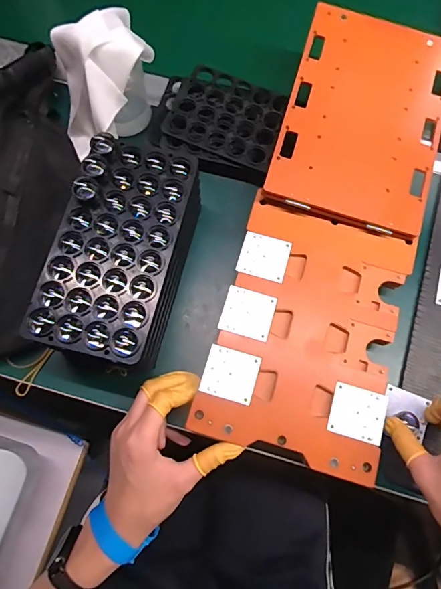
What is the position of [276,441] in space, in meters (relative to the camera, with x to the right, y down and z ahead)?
(0.050, 0.129, 0.355)

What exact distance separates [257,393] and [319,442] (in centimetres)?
6.7

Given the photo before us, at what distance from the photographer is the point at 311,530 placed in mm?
471

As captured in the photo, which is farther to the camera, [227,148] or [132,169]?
[227,148]

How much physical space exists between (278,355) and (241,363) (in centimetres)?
3.6

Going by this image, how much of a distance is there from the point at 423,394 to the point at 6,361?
0.414 m

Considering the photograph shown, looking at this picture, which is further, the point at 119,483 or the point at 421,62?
the point at 421,62

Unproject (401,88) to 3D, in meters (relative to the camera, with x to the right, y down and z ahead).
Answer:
(0.191, -0.217, 0.424)

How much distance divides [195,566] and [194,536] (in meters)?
0.031

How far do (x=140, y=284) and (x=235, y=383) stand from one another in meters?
0.125

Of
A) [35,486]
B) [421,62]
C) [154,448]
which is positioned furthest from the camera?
[35,486]

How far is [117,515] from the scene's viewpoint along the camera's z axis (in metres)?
0.352

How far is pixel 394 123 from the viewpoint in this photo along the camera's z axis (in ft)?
1.367

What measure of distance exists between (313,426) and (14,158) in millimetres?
411

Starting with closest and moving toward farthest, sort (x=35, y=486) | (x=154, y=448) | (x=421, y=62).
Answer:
(x=154, y=448) < (x=421, y=62) < (x=35, y=486)

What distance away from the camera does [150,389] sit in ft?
1.208

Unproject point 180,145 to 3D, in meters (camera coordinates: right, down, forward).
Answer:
(-0.045, -0.164, 0.445)

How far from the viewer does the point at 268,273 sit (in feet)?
1.304

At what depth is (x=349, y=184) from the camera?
40.2 cm

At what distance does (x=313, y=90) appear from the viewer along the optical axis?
418 mm

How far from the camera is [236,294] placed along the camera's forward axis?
391 mm

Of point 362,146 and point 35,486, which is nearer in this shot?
point 362,146

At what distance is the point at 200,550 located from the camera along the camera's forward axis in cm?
47.2
